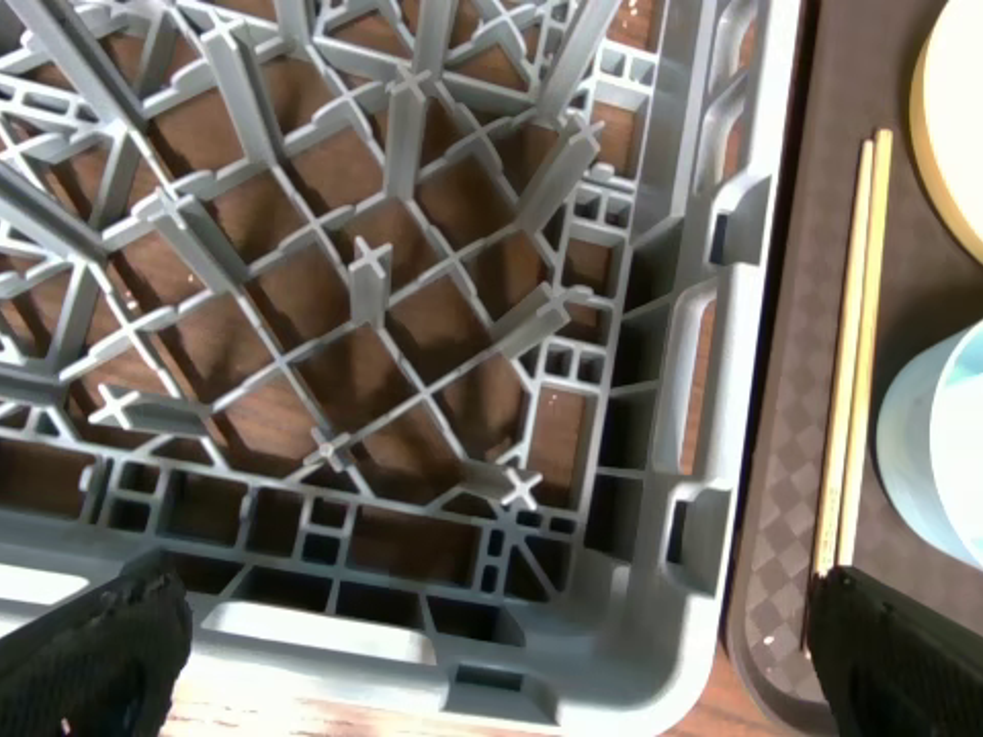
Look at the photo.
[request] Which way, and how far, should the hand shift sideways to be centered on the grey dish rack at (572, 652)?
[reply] Right: 2.5 cm
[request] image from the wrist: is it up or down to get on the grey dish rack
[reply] Down
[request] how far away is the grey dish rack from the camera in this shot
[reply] 20.4 cm
